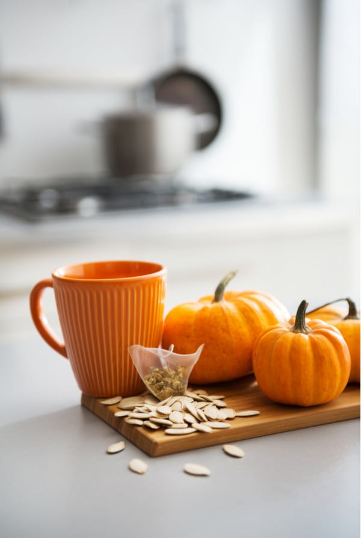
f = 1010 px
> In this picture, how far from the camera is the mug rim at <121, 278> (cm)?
The depth is 76.9 centimetres.
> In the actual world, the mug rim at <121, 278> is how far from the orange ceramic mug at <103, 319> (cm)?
roughly 3.5 centimetres
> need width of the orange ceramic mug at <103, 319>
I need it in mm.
About 105 millimetres.
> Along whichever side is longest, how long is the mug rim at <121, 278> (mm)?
Best guess, 91 millimetres.
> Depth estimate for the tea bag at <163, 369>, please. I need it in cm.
77.3 centimetres, roughly.
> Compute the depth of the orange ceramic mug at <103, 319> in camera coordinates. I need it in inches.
Around 30.5 inches.
